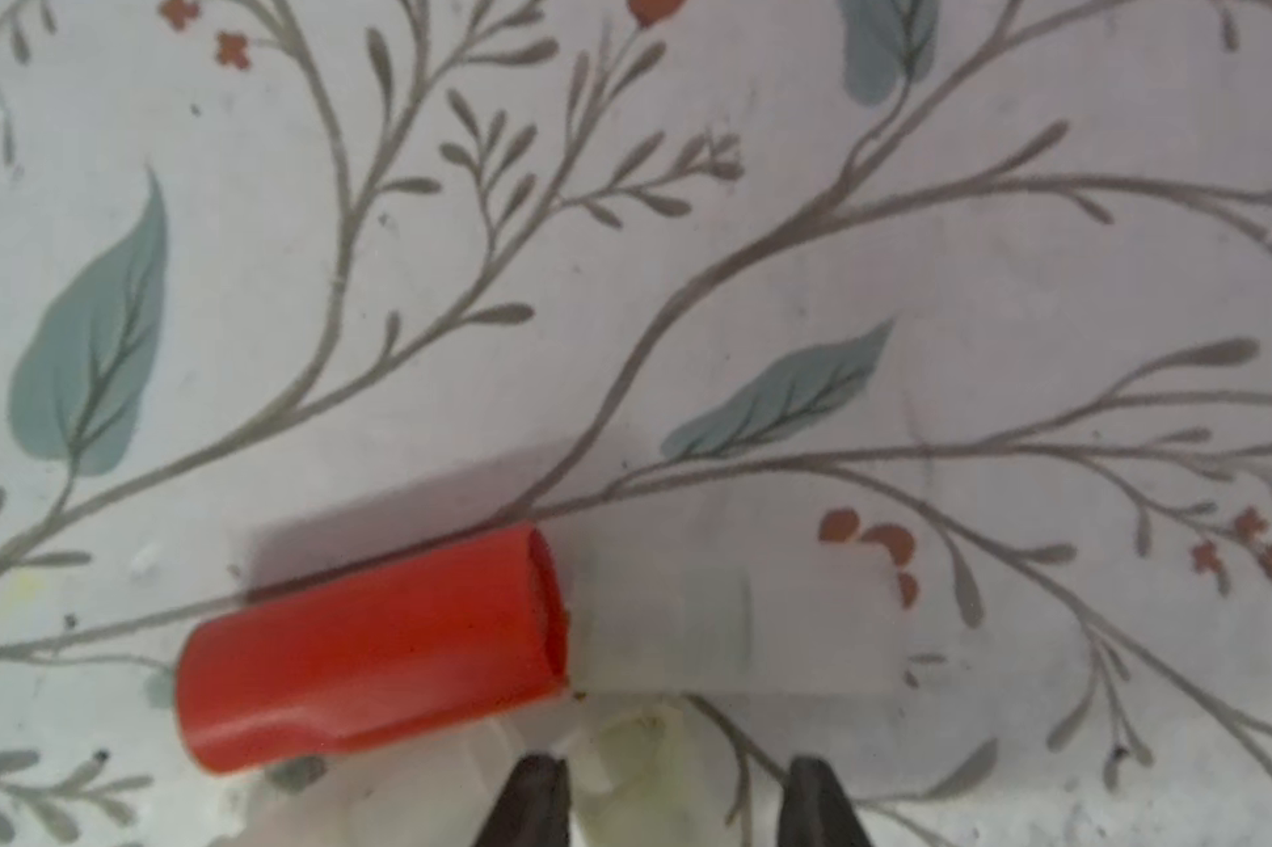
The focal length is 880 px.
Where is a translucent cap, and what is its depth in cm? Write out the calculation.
Pixel: (783, 620)
Endpoints: (733, 559), (733, 694)
Size in the image = 694 - 559 = 135 px
Actual size ≈ 1.5 cm
Distance from the camera = focal length × actual size / size in the image = 880 × 1.5 / 135 = 9.8 cm
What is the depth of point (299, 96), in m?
0.097
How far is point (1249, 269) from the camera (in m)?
0.103
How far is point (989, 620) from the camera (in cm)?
10.7
